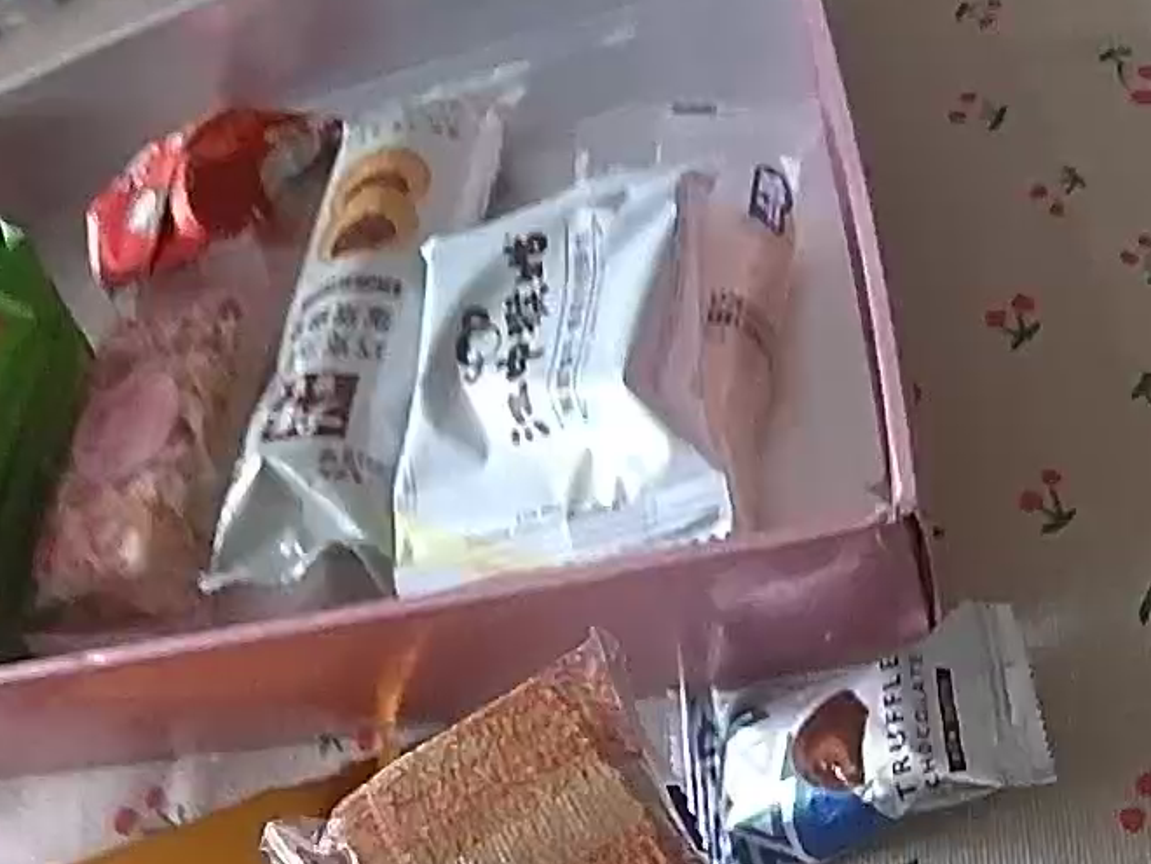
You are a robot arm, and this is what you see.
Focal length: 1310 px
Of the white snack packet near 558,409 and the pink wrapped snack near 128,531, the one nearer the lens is the white snack packet.
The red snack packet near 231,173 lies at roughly 0.296 m from the camera.
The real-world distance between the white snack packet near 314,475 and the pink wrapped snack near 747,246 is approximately 0.092 m.
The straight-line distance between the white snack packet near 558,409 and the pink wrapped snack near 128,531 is 0.094 m.
